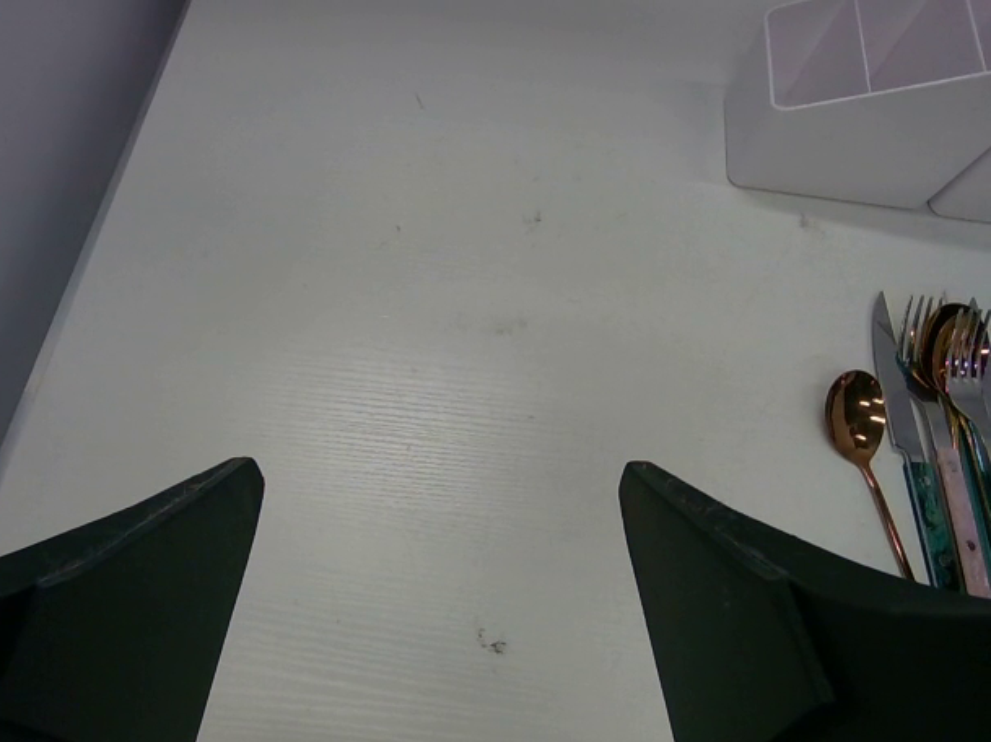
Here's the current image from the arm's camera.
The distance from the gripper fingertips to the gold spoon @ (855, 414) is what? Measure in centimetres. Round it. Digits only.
32
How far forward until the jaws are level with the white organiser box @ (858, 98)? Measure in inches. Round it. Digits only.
11
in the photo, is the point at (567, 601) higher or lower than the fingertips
Lower
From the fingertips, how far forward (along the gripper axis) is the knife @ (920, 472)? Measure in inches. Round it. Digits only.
5
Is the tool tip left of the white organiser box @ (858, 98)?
Yes
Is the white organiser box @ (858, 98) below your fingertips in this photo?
No
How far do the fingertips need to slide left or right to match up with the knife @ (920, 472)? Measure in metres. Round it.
right 0.27
